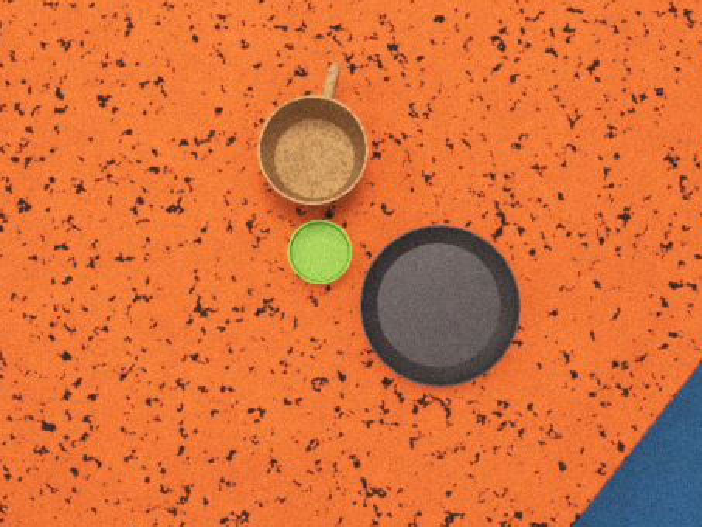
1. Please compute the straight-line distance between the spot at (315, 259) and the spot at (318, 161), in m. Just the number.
0.091
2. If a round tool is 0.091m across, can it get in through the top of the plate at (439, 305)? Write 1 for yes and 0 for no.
1
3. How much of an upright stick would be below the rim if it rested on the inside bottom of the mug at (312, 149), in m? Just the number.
0.075
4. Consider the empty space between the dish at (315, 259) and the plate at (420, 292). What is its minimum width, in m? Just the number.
0.017
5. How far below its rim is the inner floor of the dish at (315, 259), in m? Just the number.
0.018
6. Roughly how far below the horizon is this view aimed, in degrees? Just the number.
89
